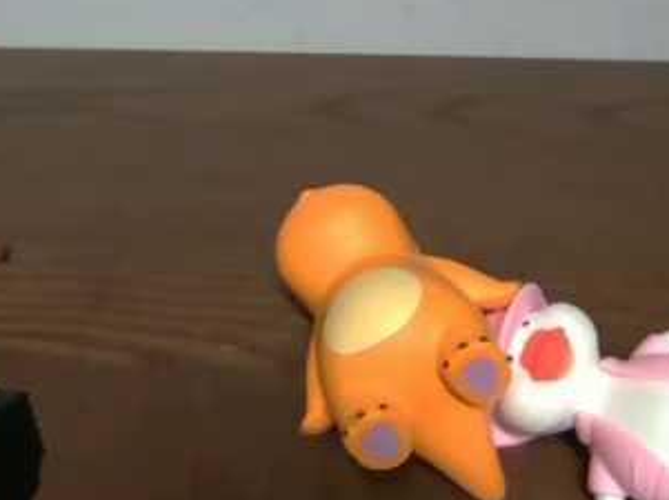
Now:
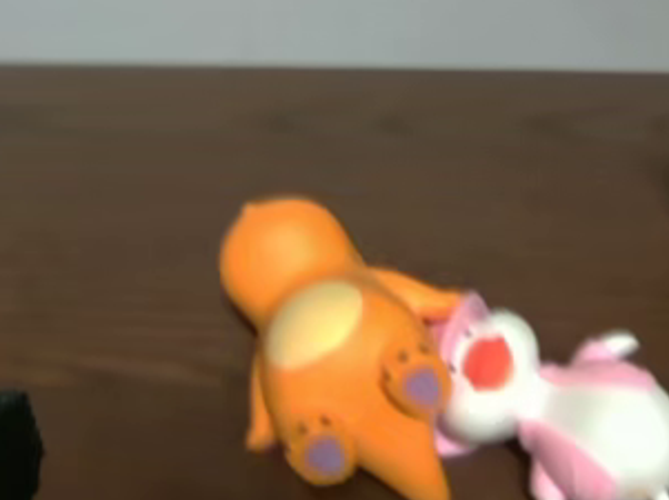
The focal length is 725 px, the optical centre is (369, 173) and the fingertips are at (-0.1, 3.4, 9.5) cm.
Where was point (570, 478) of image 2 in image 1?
[629, 473]
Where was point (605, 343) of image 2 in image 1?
[668, 337]
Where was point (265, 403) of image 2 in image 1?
[321, 387]
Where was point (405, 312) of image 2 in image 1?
[463, 300]
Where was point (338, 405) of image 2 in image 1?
[395, 391]
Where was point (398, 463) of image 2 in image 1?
[455, 451]
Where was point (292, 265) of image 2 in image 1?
[349, 251]
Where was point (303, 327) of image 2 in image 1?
[360, 313]
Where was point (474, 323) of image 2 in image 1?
[532, 313]
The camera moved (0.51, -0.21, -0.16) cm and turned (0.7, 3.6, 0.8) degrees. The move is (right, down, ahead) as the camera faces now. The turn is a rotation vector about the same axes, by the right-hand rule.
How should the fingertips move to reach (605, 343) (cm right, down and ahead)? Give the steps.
Same point in image 1: (668, 337)
Lens distortion: small
Corrected for the turn = (668, 337) rotated by (-0.7, -3.6, -0.8) degrees = (619, 339)
Disparity in x = 619 - 605 = 14 px
Pixels from centre = 619 - 369 = 250 px
Depth = (focal length · move right - pixels from centre · move ahead) / disparity = (725 · 0.51 - 250 · (-0.16)) / 14 = (369.75 - (-40)) / 14 = 409.75 / 14 = 29.3 cm
Right of the camera = (x - centre x) · depth / focal length = (605 - 369) · 29.3 / 725 = 9.5 cm
Down from the camera = (y - centre y) · depth / focal length = (343 - 173) · 29.3 / 725 = 6.9 cm
Offset = (right, down, depth) - fingertips = (9.5, 6.9, 29.3) - (-0.1, 3.4, 9.5) = (9.6, 3.5, 19.8) cm
Between the fingers? no
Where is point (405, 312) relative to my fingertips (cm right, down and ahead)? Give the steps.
Same point in image 1: (463, 300)
Lens distortion: small
Corrected for the turn = (463, 300) rotated by (-0.7, -3.6, -0.8) degrees = (419, 307)
Disparity in x = 419 - 405 = 14 px
Pixels from centre = 419 - 369 = 50 px
Depth = (focal length · move right - pixels from centre · move ahead) / disparity = (725 · 0.51 - 50 · (-0.16)) / 14 = (369.75 - (-8)) / 14 = 377.75 / 14 = 27.0 cm
Right of the camera = (x - centre x) · depth / focal length = (405 - 369) · 27.0 / 725 = 1.3 cm
Down from the camera = (y - centre y) · depth / focal length = (312 - 173) · 27.0 / 725 = 5.2 cm
Offset = (right, down, depth) - fingertips = (1.3, 5.2, 27.0) - (-0.1, 3.4, 9.5) = (1.4, 1.8, 17.5) cm
Between the fingers? no
